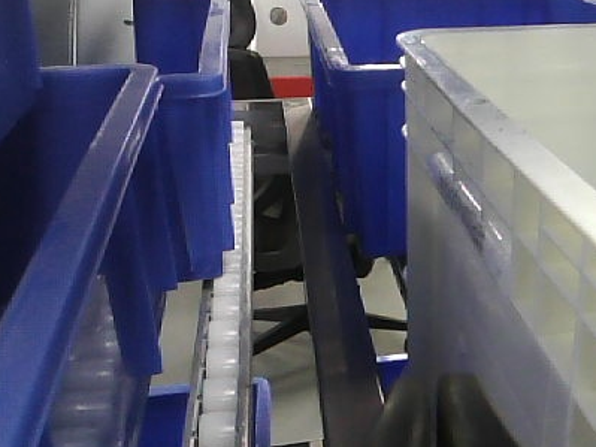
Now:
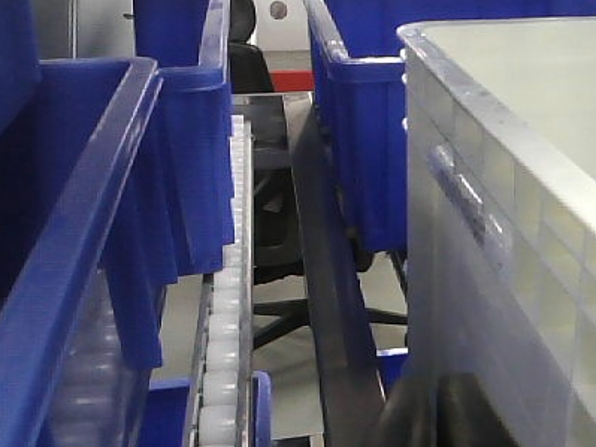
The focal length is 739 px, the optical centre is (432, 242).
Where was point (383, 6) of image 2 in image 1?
[382, 13]
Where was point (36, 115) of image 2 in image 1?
[37, 122]
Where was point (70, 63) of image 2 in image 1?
[71, 70]
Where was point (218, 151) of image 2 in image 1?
[218, 157]
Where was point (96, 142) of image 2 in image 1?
[96, 149]
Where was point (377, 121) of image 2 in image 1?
[376, 128]
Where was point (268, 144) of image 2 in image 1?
[268, 150]
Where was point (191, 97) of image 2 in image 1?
[192, 104]
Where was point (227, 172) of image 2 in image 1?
[227, 178]
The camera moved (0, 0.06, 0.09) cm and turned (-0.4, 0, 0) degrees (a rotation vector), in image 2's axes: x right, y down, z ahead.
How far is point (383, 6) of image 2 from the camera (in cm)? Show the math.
Same point in image 1: (382, 13)
Lens distortion: small
Corrected for the turn = (382, 13) rotated by (0.4, 0, 0) degrees = (382, 7)
Parallax in x = 382 − 383 = -1 px, too small to triangulate
Depth by eye ≈ 94.6 cm
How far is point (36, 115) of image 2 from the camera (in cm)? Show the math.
Same point in image 1: (37, 122)
Lens distortion: small
Corrected for the turn = (37, 122) rotated by (0.4, 0, 0) degrees = (37, 117)
Parallax in y = 117 − 115 = 2 px, too small to triangulate
Depth by eye ≈ 47.7 cm
